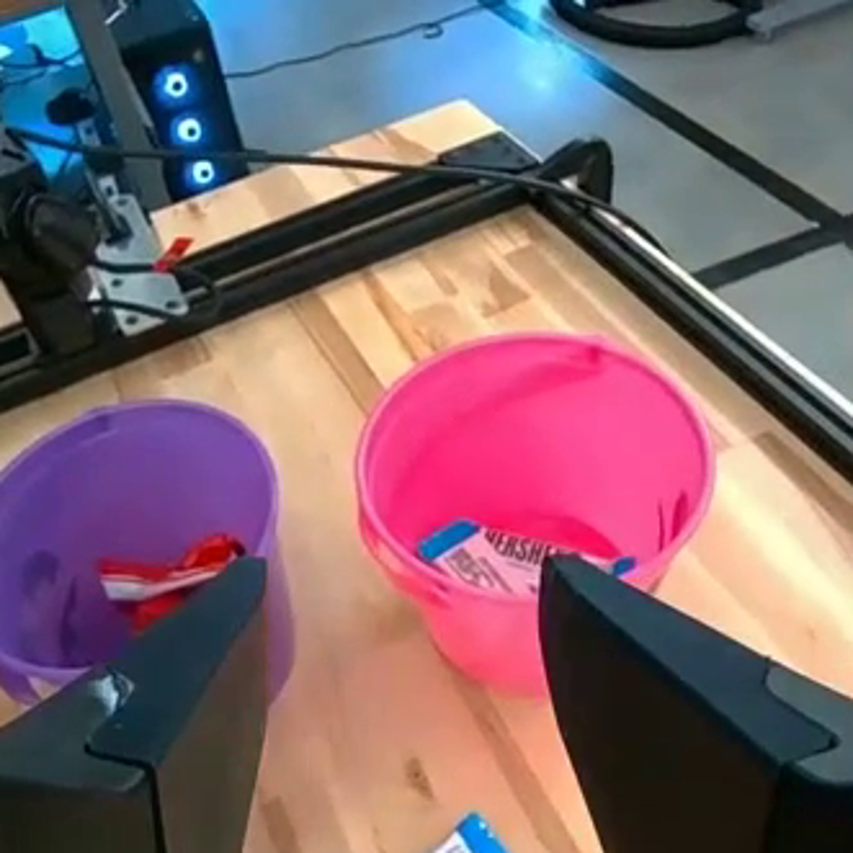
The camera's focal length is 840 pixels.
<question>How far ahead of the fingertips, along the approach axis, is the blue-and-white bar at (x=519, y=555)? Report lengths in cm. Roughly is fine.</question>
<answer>29 centimeters</answer>
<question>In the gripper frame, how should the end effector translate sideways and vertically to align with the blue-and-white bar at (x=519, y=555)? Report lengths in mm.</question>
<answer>79 millimeters right; 144 millimeters down</answer>
